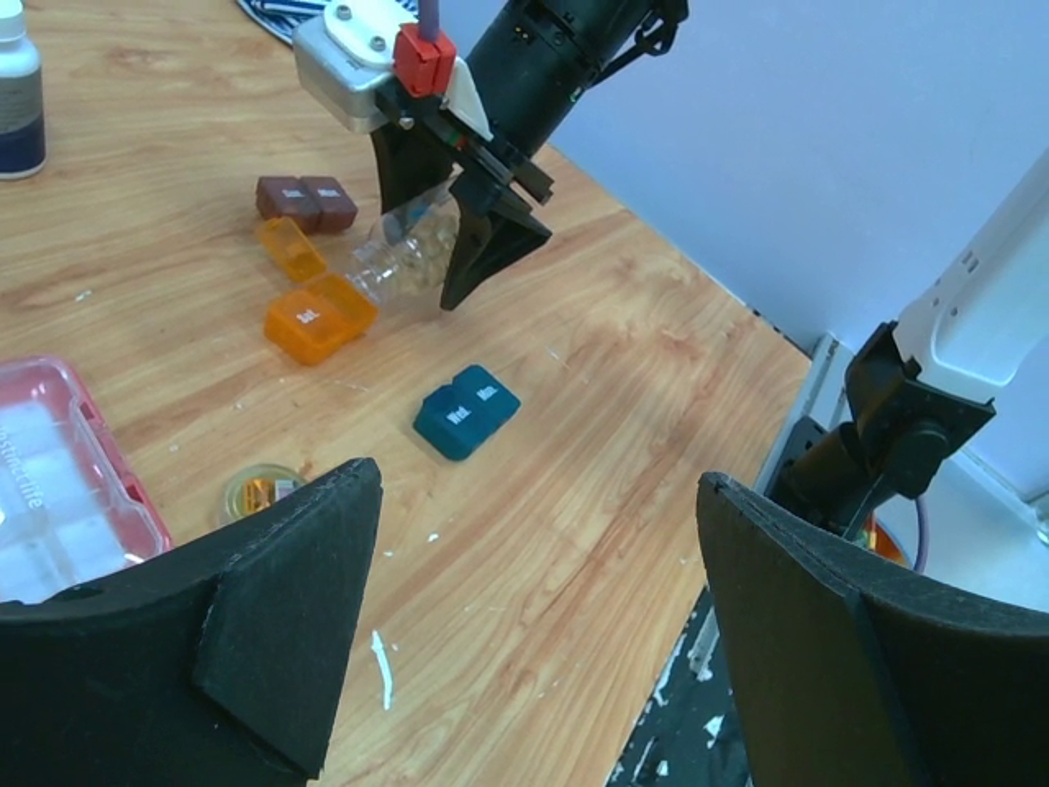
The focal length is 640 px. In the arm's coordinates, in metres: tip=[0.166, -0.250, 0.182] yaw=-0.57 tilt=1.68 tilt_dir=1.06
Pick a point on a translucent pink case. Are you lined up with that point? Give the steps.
Translucent pink case: at (77, 517)
Where the gripper would land if lowered straight down: (348, 721)
Error right in the image ~ -0.126 m
Error up in the image ~ 0.051 m
Image right, in the arm's axes = (cos(yaw), sin(yaw)) = (cos(-0.57), sin(-0.57)) = (0.842, -0.540)
Image up, in the arm's axes = (-sin(yaw), cos(yaw)) = (0.540, 0.842)
Move = error right * image right + error up * image up = -0.126 * (0.842, -0.540) + 0.051 * (0.540, 0.842) = (-0.079, 0.111) m
Target = tip + move = (0.166, -0.250) + (-0.079, 0.111) = (0.087, -0.139) m
Length of the move = sqrt((-0.079)**2 + 0.111**2) = 0.136 m
Lined up (within 0.02 m)? 0.136 >= 0.02, so no
